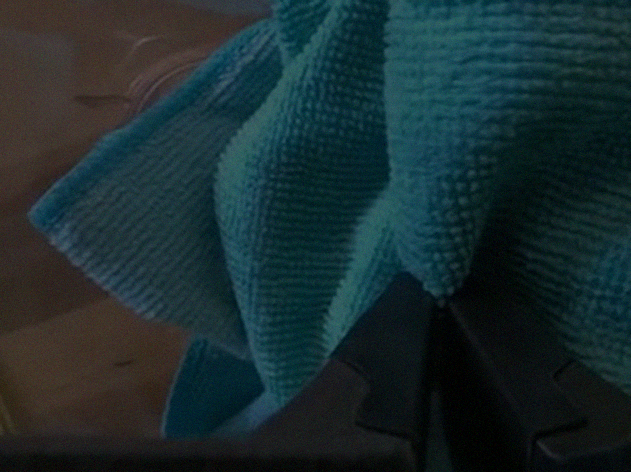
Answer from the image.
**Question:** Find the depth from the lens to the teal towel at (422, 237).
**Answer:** approximately 9.3 centimetres

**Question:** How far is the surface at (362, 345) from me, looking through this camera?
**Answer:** approximately 7.8 centimetres

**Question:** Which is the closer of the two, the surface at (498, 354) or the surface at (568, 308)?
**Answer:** the surface at (498, 354)

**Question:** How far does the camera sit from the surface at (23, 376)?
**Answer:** approximately 20.2 centimetres

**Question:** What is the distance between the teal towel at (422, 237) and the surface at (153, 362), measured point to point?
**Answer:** approximately 12.5 centimetres

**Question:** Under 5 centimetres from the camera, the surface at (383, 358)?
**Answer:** no

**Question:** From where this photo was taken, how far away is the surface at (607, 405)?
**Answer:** approximately 6.3 centimetres

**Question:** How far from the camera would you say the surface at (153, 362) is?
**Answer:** approximately 19.6 centimetres

